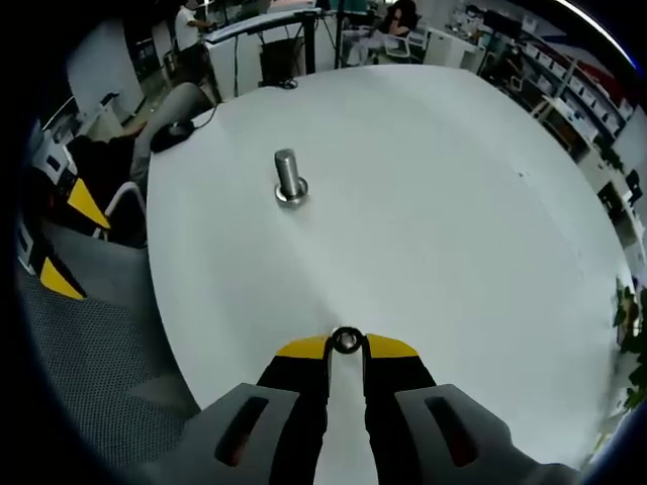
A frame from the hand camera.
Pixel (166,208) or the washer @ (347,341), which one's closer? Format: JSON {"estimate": "washer @ (347,341)"}
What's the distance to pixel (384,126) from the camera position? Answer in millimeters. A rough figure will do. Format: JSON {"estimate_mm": 303}
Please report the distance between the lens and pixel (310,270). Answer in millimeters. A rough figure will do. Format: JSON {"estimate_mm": 199}
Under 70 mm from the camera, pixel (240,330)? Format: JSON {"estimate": false}
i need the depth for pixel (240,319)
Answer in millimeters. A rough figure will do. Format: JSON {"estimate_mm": 176}
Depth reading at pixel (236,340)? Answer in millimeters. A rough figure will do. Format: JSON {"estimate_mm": 167}
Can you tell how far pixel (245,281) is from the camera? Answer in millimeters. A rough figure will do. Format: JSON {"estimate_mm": 192}
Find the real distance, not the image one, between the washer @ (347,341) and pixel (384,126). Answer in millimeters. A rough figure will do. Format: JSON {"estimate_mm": 313}
